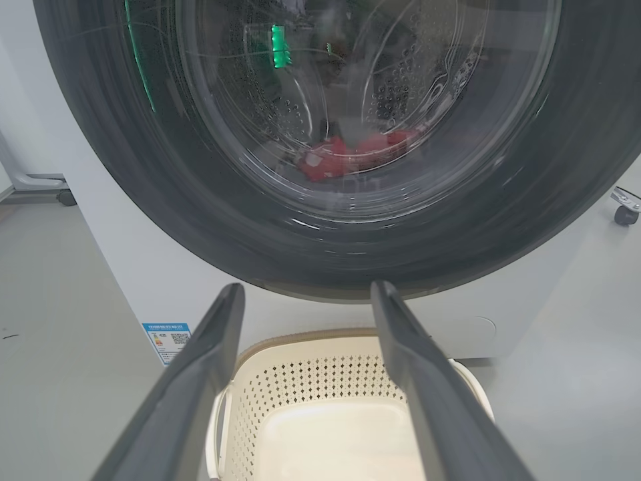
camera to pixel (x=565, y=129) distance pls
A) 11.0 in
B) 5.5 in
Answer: A
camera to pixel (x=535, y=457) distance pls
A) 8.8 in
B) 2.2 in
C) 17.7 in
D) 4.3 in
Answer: C
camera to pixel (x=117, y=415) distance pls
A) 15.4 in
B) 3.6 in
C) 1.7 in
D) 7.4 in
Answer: A
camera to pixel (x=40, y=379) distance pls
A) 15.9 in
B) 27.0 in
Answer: A
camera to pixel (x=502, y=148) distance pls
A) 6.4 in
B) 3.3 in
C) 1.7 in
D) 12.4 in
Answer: D
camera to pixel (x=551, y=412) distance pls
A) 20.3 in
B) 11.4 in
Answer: A
